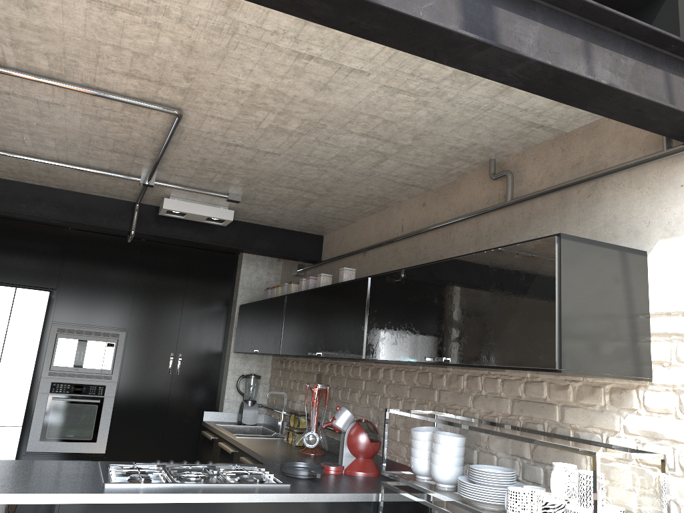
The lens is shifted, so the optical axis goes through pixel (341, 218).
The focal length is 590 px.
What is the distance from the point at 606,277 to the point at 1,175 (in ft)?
11.9

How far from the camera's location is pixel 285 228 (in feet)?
15.1

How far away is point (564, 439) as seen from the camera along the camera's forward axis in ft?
6.97

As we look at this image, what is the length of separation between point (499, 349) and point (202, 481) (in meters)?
1.45

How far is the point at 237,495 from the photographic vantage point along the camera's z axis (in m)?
2.45

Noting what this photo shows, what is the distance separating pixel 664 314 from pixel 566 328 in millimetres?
374

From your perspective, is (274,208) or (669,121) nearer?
(669,121)

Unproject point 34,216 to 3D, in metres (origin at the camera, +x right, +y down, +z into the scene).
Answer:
(-2.02, -0.01, 3.88)

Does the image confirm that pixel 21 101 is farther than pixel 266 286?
No

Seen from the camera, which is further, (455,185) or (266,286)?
(266,286)

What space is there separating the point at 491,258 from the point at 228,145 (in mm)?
1444

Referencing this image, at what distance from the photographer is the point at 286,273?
5.44 metres

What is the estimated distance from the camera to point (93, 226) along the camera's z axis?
4.03m

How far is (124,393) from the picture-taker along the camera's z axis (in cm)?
498

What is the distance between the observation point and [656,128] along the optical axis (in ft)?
5.91

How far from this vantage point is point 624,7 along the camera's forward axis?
204 cm

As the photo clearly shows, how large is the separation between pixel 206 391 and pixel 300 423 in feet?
5.08

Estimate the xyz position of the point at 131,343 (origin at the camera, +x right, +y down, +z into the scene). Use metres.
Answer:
(-1.80, 1.08, 5.08)

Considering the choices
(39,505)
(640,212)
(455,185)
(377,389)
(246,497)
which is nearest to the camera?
(640,212)

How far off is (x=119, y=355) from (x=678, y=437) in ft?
14.4

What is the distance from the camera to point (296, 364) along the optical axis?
4802mm

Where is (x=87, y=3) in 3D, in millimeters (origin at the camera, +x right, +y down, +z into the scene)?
(-777, -654, 1802)

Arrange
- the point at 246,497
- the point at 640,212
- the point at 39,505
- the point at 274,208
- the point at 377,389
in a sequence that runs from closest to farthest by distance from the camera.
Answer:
the point at 640,212 < the point at 246,497 < the point at 377,389 < the point at 274,208 < the point at 39,505
